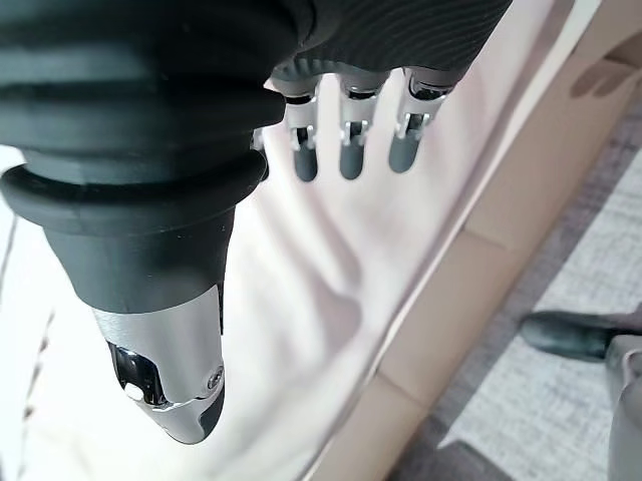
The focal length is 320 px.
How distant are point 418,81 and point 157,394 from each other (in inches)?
5.54

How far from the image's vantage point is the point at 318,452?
16.10 inches

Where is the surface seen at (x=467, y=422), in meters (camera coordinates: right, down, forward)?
(0.286, 0.296, 0.555)

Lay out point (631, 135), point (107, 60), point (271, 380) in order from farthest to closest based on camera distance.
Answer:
1. point (631, 135)
2. point (271, 380)
3. point (107, 60)

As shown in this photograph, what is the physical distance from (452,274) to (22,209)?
0.381 metres

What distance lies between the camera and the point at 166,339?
2.62 inches

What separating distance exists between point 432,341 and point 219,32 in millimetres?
391

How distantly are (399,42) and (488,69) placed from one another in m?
0.246

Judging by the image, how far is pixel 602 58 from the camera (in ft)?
1.001

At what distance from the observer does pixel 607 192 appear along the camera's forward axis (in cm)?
49.0

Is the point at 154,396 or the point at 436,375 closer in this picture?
the point at 154,396

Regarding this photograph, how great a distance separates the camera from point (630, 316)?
45.6 centimetres

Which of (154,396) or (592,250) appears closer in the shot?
(154,396)

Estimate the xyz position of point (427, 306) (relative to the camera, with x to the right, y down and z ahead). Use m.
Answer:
(0.145, 0.061, 0.372)

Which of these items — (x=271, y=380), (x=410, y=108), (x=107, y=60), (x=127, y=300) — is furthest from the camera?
(x=271, y=380)

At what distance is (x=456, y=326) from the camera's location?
36.5cm

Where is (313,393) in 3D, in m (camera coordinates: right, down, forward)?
(0.009, 0.156, 0.353)

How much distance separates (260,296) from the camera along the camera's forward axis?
0.296 meters

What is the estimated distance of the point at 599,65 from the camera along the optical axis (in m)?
0.307

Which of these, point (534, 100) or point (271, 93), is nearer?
point (271, 93)

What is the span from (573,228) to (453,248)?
30.3 centimetres

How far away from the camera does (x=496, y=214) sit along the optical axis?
1.135ft

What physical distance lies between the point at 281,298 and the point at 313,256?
0.051m
